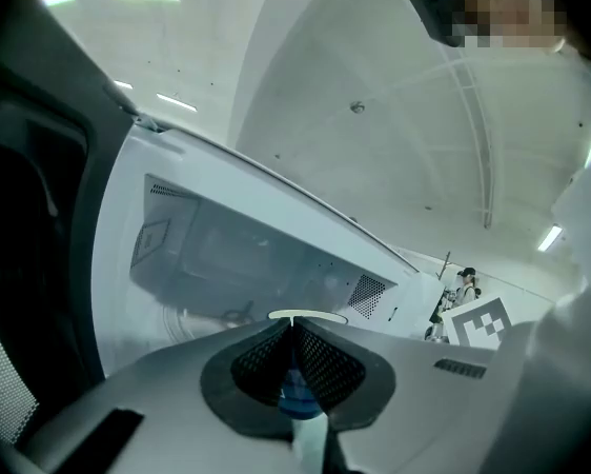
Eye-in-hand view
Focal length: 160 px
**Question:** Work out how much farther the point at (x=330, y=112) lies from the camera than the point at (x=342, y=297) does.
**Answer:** 7.0 feet

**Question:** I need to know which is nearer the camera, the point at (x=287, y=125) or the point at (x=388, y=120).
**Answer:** the point at (x=388, y=120)

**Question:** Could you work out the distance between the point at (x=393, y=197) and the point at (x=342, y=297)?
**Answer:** 15.3 feet

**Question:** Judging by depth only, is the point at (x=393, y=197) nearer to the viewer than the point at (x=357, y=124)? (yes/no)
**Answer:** no

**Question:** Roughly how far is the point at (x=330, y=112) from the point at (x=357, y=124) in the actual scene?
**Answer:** 1.7 feet

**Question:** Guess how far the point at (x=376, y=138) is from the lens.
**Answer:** 8.4 feet

